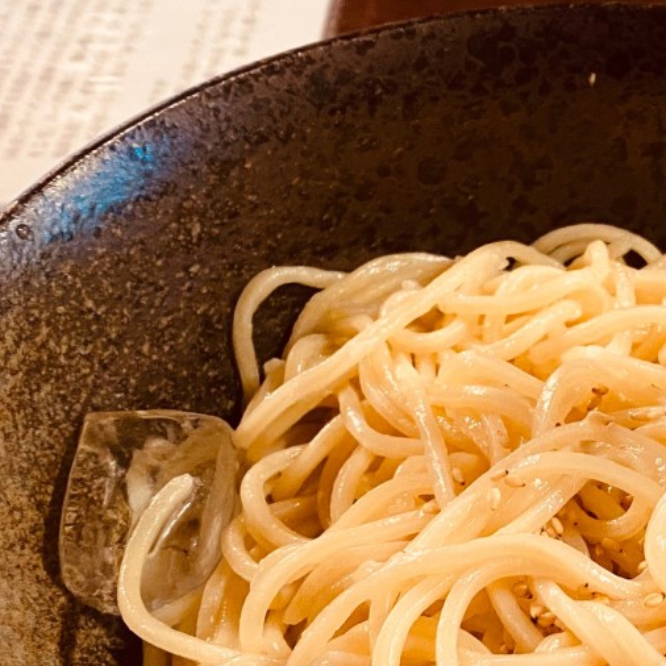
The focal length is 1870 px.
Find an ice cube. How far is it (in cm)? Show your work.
Position in the image: (128, 491)
Opposite edges: (88, 604), (196, 415)
Apparent size = √((196 − 88)² + (604 − 415)²) = 218 px
Real size ≈ 3.2 cm
Depth = focal length × real size / apparent size = 1870 × 3.2 / 218 = 27.4 cm
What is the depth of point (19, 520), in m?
0.261
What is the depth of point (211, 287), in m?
0.299
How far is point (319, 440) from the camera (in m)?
0.291
